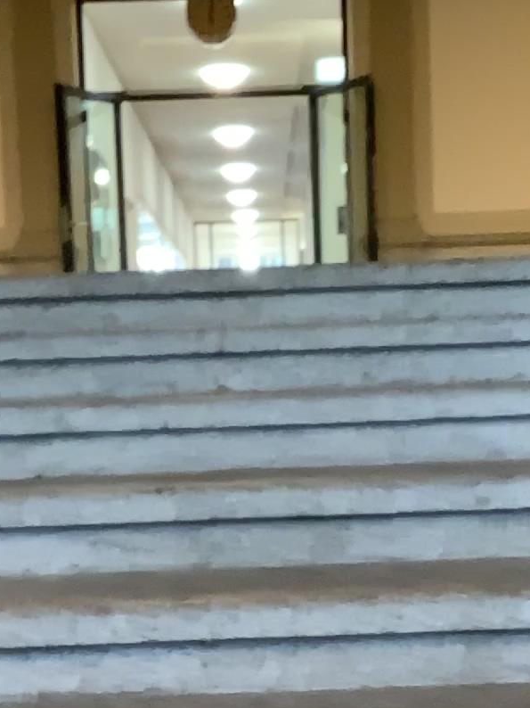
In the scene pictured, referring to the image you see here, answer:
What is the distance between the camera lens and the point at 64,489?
2.67 meters

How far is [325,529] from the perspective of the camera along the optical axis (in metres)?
2.54

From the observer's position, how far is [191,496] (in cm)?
264

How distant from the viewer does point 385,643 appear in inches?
88.3

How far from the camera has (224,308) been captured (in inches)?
138

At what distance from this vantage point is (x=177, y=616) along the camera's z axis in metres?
2.31

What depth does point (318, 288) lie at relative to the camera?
3.45m
